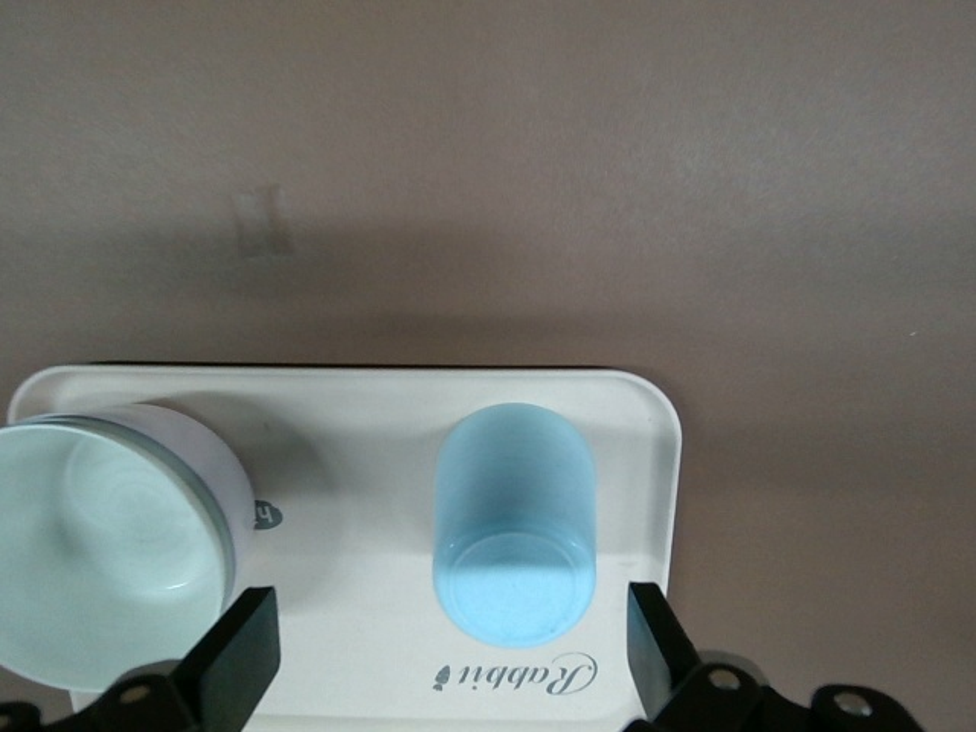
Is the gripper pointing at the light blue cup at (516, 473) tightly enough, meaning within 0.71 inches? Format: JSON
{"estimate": false}

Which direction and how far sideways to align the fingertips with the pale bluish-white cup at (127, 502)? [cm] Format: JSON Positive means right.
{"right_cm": -15.9}

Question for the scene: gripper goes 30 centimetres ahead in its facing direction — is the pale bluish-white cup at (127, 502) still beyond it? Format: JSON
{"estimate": false}

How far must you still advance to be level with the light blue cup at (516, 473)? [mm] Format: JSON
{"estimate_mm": 53}

